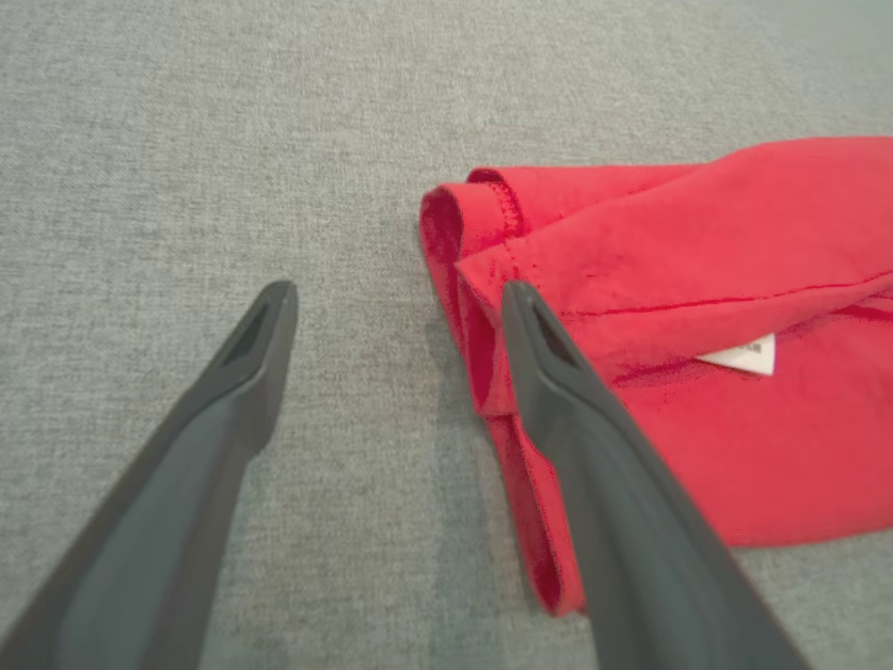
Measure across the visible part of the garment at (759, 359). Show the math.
True span ~ 11.5 cm
Edges: (740, 151), (776, 544)
Apparent span = sqrt((776 - 740)**2 + (544 - 151)**2) = 395 px
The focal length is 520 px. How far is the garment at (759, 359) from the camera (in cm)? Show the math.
Distance from the camera = focal length * true span / apparent span = 520 * 11.5 / 395 = 15.1 cm
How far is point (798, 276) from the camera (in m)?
0.142
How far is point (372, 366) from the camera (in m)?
0.129
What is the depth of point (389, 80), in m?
0.181
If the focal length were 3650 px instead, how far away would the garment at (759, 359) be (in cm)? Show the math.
Distance from the camera = focal length * true span / apparent span = 3650 * 11.5 / 395 = 106.3 cm
